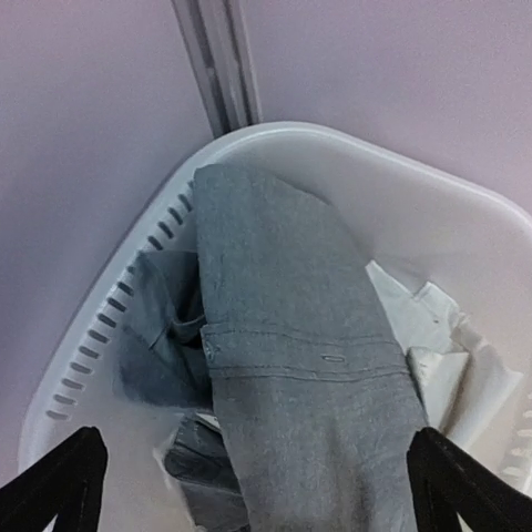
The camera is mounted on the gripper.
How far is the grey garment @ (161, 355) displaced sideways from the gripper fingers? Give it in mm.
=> 56 millimetres left, more or less.
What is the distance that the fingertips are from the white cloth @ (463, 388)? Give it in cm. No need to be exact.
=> Around 20 centimetres, I'd say.
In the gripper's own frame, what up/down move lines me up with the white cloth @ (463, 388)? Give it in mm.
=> The gripper should go 87 millimetres down.
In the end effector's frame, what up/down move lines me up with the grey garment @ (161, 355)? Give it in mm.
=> It's 53 millimetres down.
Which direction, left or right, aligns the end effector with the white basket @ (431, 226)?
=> It's right for the white basket @ (431, 226).
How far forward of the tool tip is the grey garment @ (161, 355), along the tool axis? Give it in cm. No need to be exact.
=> 11 centimetres forward.
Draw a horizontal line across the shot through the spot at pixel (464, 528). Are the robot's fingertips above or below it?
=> The robot's fingertips appear above the spot at pixel (464, 528) in the shot.
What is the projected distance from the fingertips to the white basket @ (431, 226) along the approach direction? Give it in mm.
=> 188 millimetres ahead.
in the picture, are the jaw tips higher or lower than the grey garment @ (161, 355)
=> In the picture, the jaw tips appear lower than the grey garment @ (161, 355).
